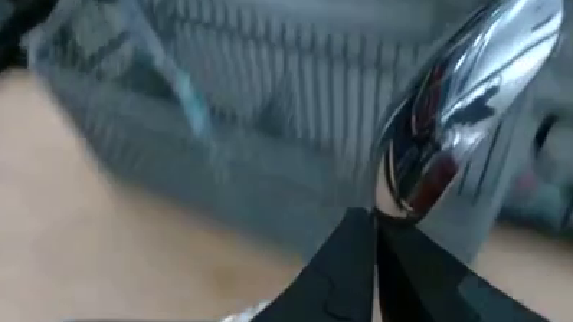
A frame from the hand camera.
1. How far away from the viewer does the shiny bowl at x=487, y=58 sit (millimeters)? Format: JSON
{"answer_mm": 85}
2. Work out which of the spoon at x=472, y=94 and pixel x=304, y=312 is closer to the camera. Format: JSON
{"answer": "pixel x=304, y=312"}
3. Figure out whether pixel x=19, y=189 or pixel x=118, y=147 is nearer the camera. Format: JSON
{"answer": "pixel x=118, y=147"}
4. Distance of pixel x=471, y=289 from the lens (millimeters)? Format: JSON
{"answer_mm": 66}
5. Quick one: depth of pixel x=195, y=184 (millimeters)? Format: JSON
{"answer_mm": 325}
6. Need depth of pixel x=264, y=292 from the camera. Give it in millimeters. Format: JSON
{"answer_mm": 344}
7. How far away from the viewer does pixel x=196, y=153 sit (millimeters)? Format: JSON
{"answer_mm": 287}
